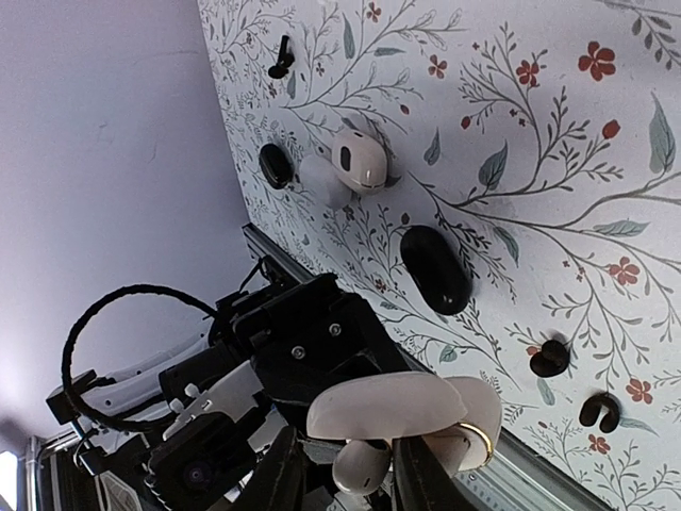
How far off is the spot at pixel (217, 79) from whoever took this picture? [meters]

0.51

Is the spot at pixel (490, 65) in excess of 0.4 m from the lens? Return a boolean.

false

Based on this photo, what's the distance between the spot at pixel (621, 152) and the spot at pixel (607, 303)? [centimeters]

8

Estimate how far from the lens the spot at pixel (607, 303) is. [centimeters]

15

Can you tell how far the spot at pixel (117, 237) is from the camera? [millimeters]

599

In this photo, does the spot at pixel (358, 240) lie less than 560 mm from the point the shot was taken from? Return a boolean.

true

